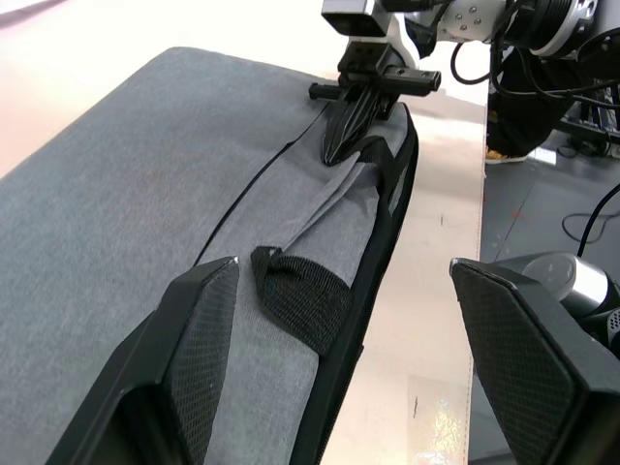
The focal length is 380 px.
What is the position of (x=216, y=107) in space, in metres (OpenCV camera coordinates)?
(-0.081, -0.107, 0.330)

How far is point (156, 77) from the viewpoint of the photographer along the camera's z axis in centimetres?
35.6

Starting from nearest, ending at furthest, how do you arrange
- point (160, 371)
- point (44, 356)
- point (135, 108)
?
point (160, 371), point (44, 356), point (135, 108)

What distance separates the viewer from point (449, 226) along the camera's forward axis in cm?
29.2

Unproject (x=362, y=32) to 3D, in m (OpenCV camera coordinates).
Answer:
(0.041, -0.153, 0.293)

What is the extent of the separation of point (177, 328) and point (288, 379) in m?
0.133

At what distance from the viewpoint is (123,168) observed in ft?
0.876

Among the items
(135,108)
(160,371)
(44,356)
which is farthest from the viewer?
(135,108)

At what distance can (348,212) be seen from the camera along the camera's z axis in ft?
0.851

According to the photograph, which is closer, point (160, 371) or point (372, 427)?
point (160, 371)

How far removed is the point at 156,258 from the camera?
0.724ft

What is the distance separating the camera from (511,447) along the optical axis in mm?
73

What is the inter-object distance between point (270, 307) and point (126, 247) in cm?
9.4

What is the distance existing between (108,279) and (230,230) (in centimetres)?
7.3

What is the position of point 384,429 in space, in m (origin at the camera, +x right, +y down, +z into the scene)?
(0.039, 0.106, 0.203)

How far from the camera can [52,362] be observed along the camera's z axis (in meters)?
0.181

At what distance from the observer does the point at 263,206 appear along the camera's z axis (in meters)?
0.254

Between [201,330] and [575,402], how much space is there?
0.204 feet

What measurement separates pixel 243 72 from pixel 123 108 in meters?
0.118

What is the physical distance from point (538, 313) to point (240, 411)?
0.143 metres

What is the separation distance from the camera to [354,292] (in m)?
0.222

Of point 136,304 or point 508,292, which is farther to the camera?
point 136,304
